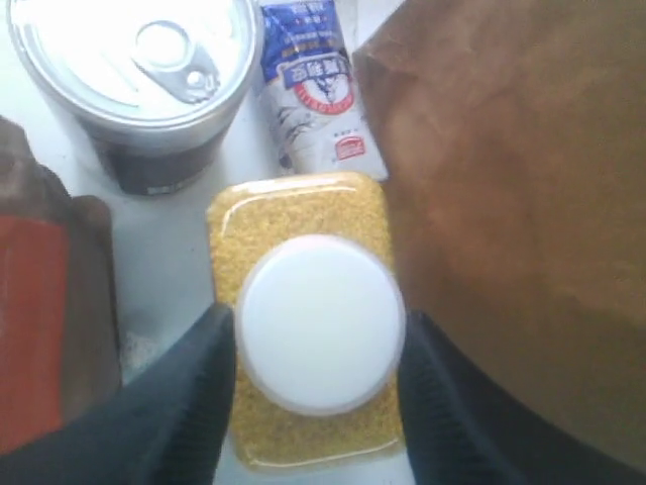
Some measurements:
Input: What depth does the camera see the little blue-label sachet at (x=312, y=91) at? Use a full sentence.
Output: The little blue-label sachet at (x=312, y=91) is at a depth of 25.3 centimetres.
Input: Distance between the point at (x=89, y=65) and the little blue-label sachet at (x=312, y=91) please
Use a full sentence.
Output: As the crow flies, the point at (x=89, y=65) to the little blue-label sachet at (x=312, y=91) is 12.0 centimetres.
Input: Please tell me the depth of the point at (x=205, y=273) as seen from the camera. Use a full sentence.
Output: From the lens, the point at (x=205, y=273) is about 27.2 centimetres away.
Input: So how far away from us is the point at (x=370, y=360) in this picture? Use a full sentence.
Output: From the viewpoint of this photo, the point at (x=370, y=360) is 9.8 centimetres away.
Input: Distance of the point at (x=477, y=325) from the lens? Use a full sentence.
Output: The depth at the point at (x=477, y=325) is 21.0 centimetres.
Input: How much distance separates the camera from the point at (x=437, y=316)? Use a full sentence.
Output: The estimated depth of the point at (x=437, y=316) from the camera is 24.0 centimetres.
